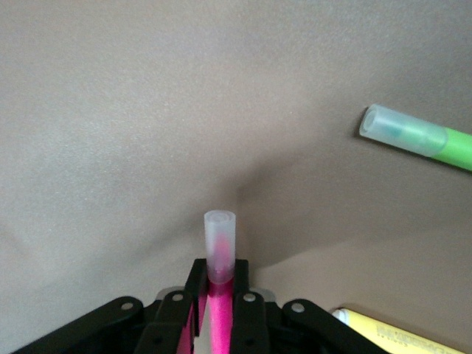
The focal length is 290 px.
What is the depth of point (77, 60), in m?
0.14
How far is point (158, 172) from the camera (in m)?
0.16
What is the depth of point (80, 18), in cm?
13.8
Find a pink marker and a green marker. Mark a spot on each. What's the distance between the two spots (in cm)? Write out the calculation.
Pink marker: at (219, 313), depth ~ 15.9 cm
Green marker: at (421, 137), depth ~ 13.3 cm
Difference in the image plane ~ 13.5 cm
Depth difference = 15.9 - 13.3 = 2.6 cm
Distance = sqrt(difference in the image plane**2 + depth difference**2) = sqrt(13.5**2 + 2.6**2) = 13.7 cm
